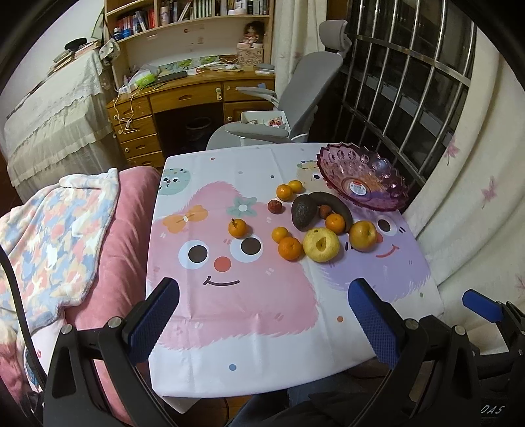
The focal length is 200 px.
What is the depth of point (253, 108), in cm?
121.4
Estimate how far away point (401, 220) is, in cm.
47.3
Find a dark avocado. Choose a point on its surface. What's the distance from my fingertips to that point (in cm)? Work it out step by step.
Where the fingertips would meet: at (261, 275), depth ≈ 13.1 cm
Dark avocado: at (303, 206), depth ≈ 42.2 cm
Ahead = object depth - fingertip depth = 42.2 - 13.1 = 29.1 cm
Right of the fingertips ≈ 8.9 cm
Down from the fingertips ≈ -6.9 cm
Total distance = √(ahead² + right² + down²) = √(29.1² + 8.9² + (-6.9)²) = 31.2 cm
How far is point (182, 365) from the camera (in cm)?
27.0
